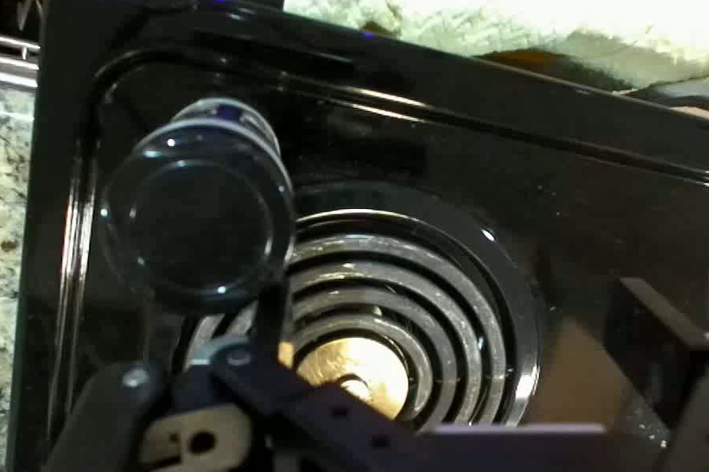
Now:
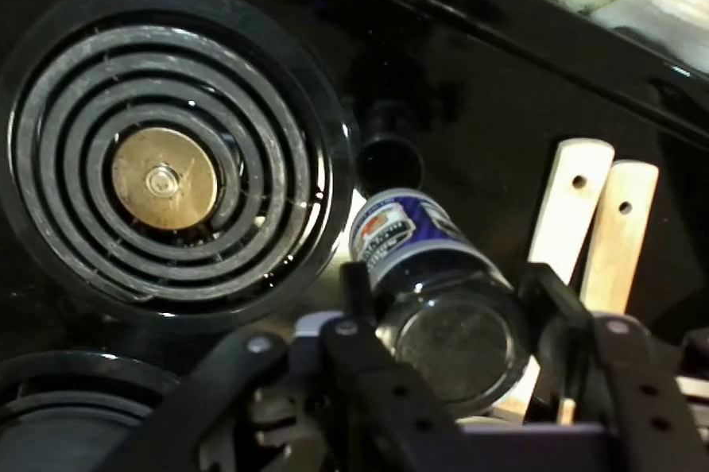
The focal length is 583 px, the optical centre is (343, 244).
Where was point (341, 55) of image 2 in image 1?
[514, 216]
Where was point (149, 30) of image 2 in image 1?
[320, 243]
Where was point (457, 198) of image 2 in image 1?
hidden
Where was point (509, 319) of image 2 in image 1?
moved
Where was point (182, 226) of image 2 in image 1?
hidden
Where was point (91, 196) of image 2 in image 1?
hidden
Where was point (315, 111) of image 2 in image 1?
[497, 279]
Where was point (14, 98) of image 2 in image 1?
[172, 344]
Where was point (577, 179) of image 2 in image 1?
out of view
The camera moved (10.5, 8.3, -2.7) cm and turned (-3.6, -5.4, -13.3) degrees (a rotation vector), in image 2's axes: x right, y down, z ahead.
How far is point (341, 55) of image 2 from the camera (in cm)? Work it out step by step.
Same point in image 1: (514, 216)
Lens distortion: small
With the camera's turn undone = (514, 216) rotated by (3.6, 5.4, 13.3) degrees = (582, 226)
Shift in x = 582 − 341 = 241 px
Pixels from centre = 582 − 343 = 239 px
Depth = (focal length × move right − pixels from centre × move ahead) / shift = (583 × 10.5 − 239 × (-2.7)) / 241 = (6121.5 − (-645.3)) / 241 = 6766.8 / 241 = 28.1 cm
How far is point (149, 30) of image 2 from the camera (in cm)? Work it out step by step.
Same point in image 1: (320, 243)
Lens distortion: small
With the camera's turn undone = (320, 243) rotated by (3.6, 5.4, 13.3) degrees = (380, 208)
Shift in x = 380 − 149 = 231 px
Pixels from centre = 380 − 343 = 37 px
Depth = (focal length × move right − pixels from centre × move ahead) / shift = (583 × 10.5 − 37 × (-2.7)) / 231 = (6121.5 − (-99.9)) / 231 = 6221.4 / 231 = 26.9 cm
